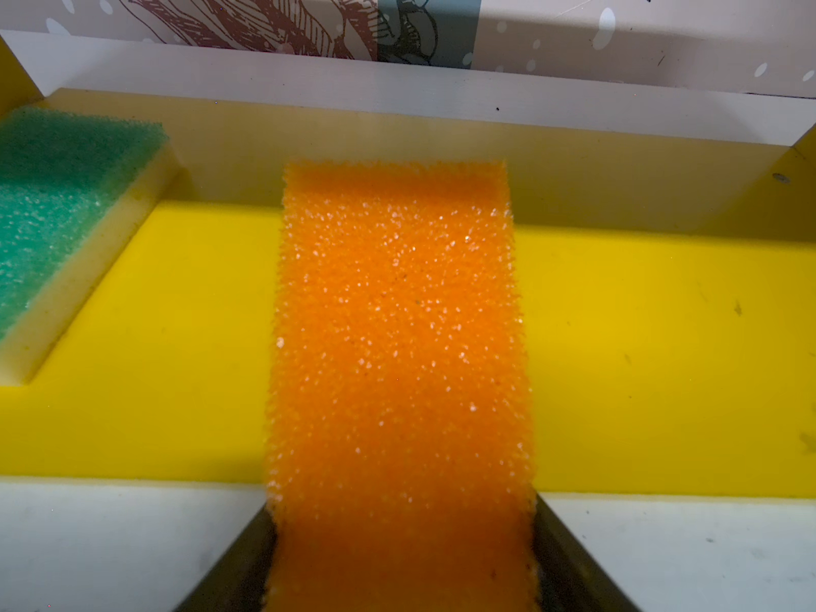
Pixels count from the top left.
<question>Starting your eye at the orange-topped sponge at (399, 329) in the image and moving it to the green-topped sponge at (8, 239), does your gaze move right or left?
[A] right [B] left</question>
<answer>B</answer>
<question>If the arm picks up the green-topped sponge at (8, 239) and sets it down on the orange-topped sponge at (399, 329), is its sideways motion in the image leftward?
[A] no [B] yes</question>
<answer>A</answer>
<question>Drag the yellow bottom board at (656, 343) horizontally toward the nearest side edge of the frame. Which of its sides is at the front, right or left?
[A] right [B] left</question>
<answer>A</answer>
